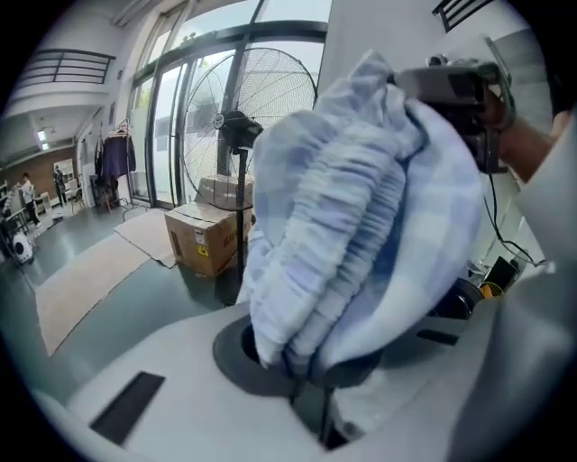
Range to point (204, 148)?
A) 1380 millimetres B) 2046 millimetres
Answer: A
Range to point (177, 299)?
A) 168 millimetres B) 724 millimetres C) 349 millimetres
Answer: B
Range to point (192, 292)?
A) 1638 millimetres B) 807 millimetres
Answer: B
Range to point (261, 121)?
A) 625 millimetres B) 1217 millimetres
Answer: B
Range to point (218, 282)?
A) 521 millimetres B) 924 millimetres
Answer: B
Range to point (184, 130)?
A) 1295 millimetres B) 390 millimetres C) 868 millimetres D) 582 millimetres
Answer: A
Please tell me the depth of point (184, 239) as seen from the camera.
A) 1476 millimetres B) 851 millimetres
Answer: B
